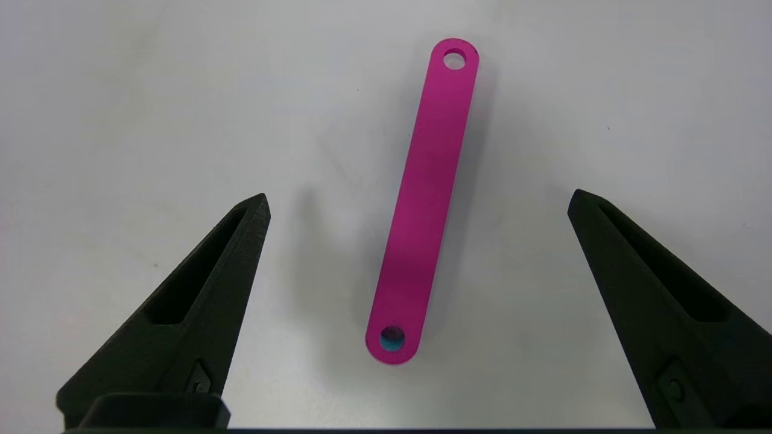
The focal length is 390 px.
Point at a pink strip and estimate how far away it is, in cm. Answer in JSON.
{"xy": [400, 303], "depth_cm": 14.4}
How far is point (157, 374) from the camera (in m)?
0.068
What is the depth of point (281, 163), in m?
0.168
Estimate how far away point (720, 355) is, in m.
0.070
